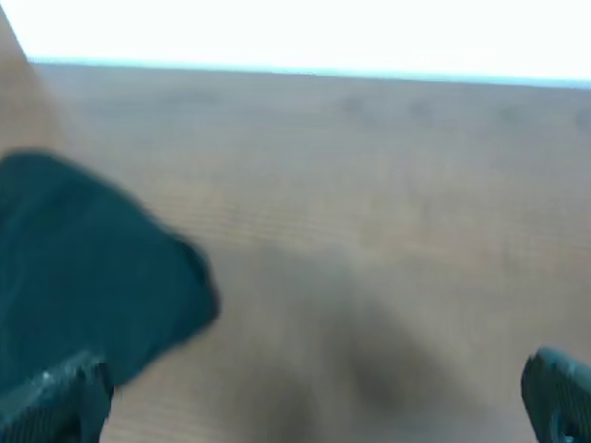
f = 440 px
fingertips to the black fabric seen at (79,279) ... 0.281 m.
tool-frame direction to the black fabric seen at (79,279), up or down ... Down.
